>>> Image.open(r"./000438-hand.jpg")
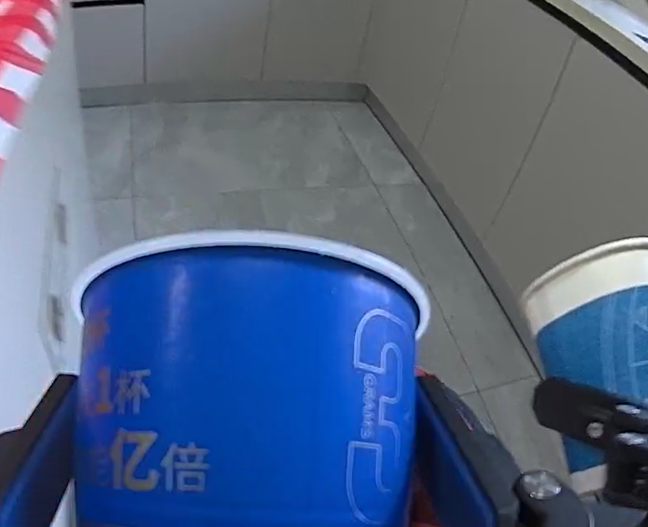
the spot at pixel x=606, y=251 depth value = 6.8 inches
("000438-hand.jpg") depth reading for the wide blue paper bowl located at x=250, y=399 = 3.0 inches
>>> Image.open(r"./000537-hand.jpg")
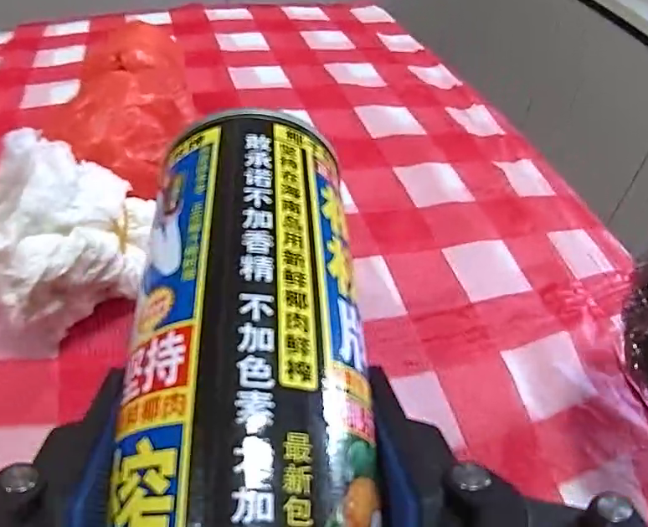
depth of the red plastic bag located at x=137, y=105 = 7.8 inches
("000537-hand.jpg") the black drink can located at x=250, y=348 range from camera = 3.5 inches
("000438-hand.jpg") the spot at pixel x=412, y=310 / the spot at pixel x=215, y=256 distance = 1.7 inches
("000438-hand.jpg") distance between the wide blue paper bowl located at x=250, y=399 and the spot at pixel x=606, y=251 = 6.1 inches
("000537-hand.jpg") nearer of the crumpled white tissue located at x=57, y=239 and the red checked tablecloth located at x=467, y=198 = the crumpled white tissue
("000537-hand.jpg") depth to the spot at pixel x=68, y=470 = 2.9 inches
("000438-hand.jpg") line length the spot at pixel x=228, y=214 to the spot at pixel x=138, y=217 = 10.3 inches
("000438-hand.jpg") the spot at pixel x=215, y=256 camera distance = 3.3 inches
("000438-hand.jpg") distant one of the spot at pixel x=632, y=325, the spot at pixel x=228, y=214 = the spot at pixel x=228, y=214
